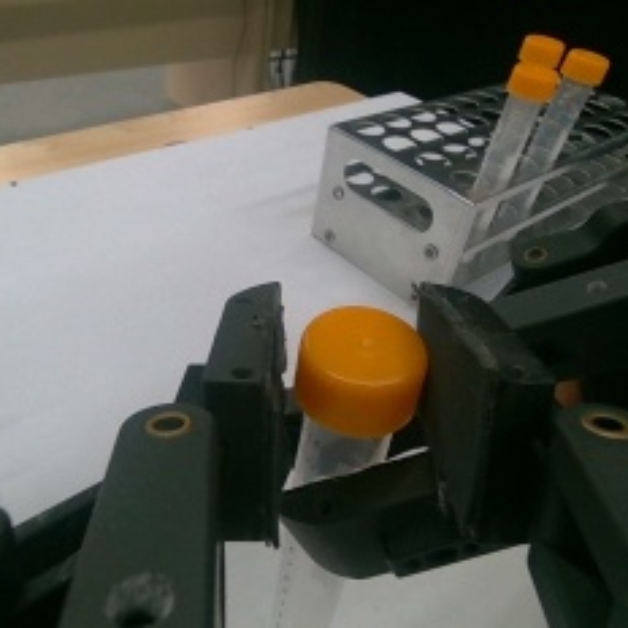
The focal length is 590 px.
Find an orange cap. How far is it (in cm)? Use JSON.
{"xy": [358, 380], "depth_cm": 8.9}
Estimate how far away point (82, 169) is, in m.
0.413
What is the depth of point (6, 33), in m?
1.341
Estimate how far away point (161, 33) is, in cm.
155.4
